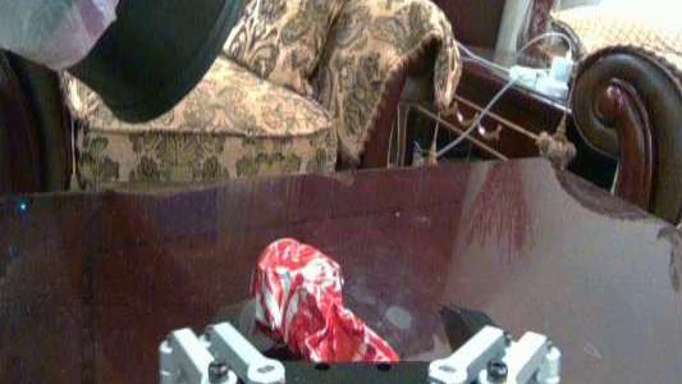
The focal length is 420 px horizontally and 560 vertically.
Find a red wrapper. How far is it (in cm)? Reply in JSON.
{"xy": [307, 306], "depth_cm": 22.6}
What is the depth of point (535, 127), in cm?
125.0
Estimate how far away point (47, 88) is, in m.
0.702
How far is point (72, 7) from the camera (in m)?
0.293
